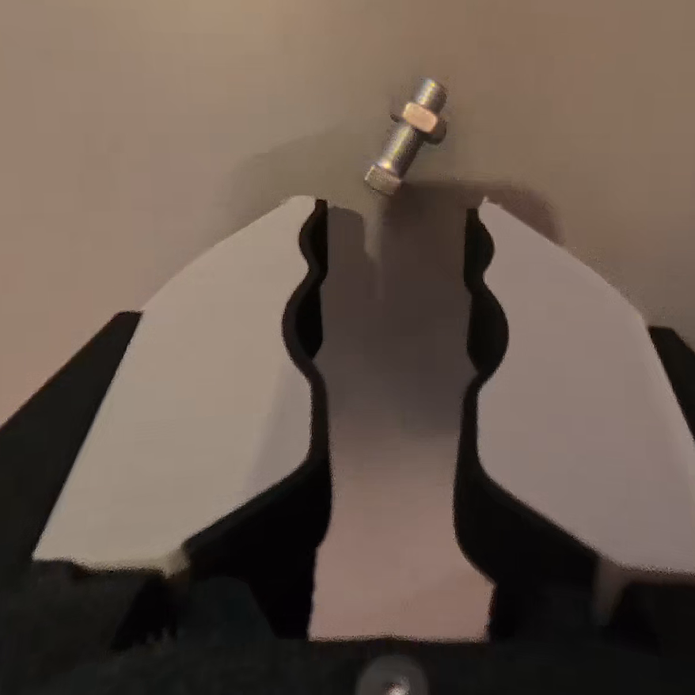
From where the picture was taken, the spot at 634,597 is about 6 centimeters away.
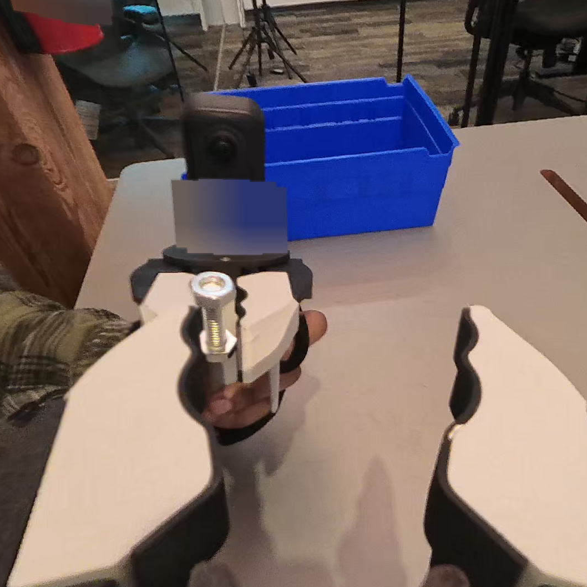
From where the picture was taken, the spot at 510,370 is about 9 centimeters away.
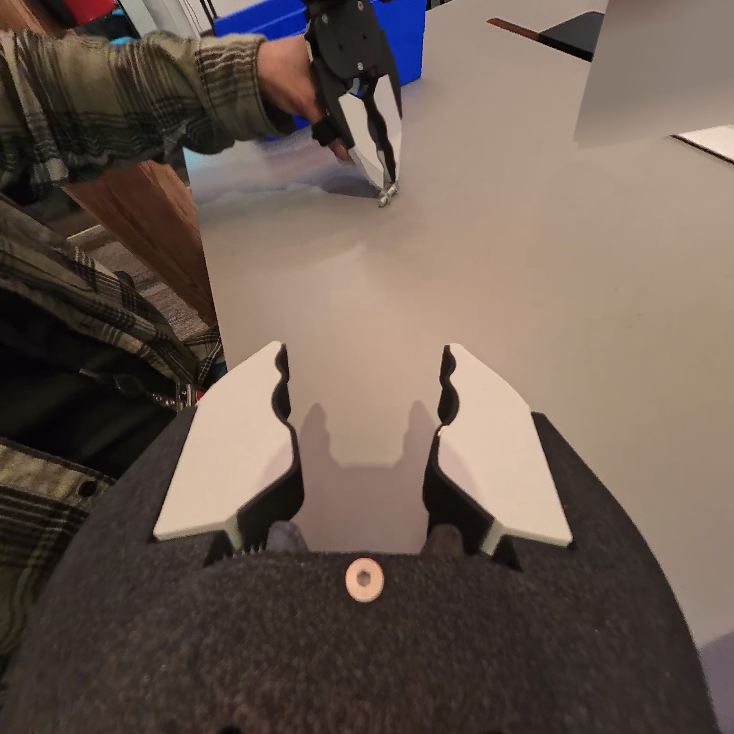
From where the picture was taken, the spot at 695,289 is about 24 centimeters away.
